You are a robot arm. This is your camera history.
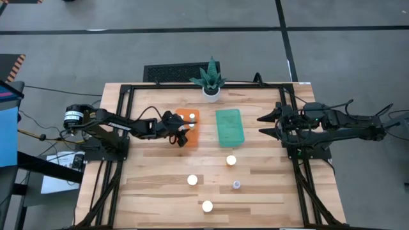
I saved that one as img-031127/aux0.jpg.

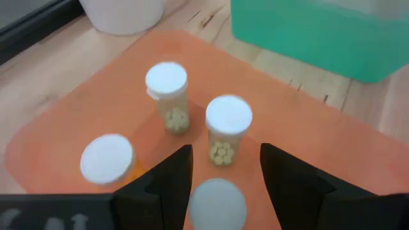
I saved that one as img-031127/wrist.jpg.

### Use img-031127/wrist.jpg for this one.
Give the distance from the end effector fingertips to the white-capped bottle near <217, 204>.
2.7 cm

